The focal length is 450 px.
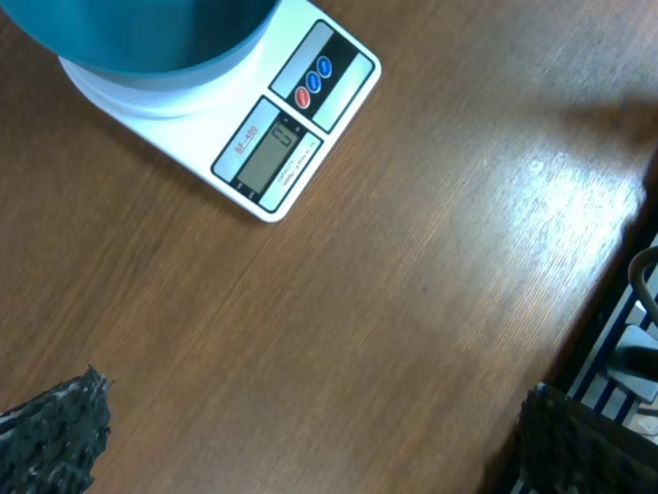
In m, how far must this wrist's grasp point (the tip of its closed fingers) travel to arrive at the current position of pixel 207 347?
0.251

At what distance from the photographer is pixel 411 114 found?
1.182 feet

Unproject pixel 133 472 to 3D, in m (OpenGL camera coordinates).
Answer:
(-0.140, -0.162, -0.314)

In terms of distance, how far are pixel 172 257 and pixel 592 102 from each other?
375 millimetres

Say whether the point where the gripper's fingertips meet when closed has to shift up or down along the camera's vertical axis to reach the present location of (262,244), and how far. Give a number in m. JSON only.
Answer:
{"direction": "up", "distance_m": 0.035}

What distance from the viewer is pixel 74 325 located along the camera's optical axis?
313 mm

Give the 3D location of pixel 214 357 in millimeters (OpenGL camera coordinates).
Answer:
(-85, -82, -327)

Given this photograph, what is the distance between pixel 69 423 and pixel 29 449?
0.40 inches

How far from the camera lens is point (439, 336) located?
0.355m

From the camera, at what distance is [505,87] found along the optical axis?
0.375m

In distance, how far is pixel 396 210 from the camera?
354 mm

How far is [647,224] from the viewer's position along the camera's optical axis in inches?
15.27

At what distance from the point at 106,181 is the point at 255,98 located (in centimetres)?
12.5

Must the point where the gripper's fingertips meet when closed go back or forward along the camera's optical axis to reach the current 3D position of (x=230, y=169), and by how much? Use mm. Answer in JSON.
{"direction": "forward", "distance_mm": 221}

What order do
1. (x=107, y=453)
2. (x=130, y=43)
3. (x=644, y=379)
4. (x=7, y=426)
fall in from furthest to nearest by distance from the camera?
1. (x=644, y=379)
2. (x=107, y=453)
3. (x=130, y=43)
4. (x=7, y=426)

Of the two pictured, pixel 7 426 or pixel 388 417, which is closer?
pixel 7 426

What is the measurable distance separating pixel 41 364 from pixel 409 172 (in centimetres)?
30.7

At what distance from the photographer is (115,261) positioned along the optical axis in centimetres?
32.0

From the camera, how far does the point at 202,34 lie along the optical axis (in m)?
0.298

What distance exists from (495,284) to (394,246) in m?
0.091

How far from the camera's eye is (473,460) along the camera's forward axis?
0.355m

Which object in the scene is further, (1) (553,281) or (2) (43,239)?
(1) (553,281)

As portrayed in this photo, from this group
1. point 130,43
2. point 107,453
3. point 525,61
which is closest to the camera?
point 130,43

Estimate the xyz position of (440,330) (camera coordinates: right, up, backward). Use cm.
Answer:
(8.9, -6.6, -35.5)

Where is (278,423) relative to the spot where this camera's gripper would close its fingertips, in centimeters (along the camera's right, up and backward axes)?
(-3.5, -9.8, -23.7)

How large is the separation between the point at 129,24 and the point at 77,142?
92 millimetres

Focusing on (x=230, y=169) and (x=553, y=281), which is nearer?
(x=230, y=169)
